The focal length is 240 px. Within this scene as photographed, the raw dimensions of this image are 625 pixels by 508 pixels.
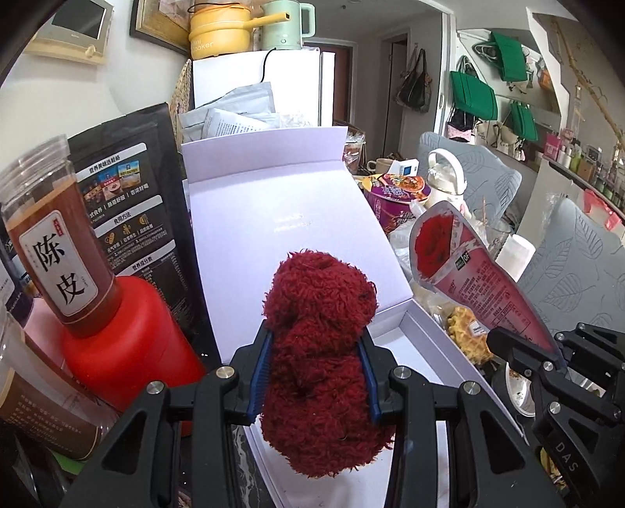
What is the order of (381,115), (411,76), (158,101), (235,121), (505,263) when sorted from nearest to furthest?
(505,263) < (235,121) < (158,101) < (411,76) < (381,115)

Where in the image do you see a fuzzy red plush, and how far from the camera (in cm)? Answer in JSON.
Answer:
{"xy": [318, 352], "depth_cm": 9.0}

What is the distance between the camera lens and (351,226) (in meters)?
0.285

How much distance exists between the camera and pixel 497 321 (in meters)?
0.113

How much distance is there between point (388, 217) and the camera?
15.96 inches

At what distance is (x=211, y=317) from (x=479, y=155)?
80.3 cm

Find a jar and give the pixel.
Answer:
(55, 242)

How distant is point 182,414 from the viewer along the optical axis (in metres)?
0.062

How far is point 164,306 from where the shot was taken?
152 mm

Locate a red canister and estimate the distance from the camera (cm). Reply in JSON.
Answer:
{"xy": [133, 344], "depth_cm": 11.1}

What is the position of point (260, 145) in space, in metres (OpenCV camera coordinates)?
(-0.064, -0.150, 0.270)

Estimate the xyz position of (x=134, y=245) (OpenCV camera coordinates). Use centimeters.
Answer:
(-16.5, -1.8, 18.0)

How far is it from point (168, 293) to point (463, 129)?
2000 mm

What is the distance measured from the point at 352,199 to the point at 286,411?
0.885ft

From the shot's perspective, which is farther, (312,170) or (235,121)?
(235,121)

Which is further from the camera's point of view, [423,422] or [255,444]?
[255,444]

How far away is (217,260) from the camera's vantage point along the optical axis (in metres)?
0.234

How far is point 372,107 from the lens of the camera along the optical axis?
261.7cm

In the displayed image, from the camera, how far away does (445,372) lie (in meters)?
0.227

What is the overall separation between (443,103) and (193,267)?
77.46 inches
